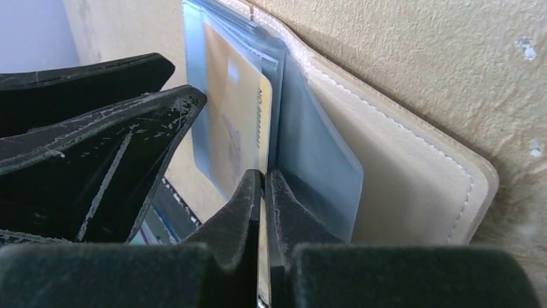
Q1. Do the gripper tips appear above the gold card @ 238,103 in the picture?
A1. No

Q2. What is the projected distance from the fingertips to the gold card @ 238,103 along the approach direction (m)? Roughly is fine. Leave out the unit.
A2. 0.02

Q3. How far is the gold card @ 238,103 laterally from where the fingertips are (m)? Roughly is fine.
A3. left by 0.01

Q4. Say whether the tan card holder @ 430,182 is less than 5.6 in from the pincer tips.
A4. Yes

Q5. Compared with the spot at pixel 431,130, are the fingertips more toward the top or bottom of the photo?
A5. Bottom

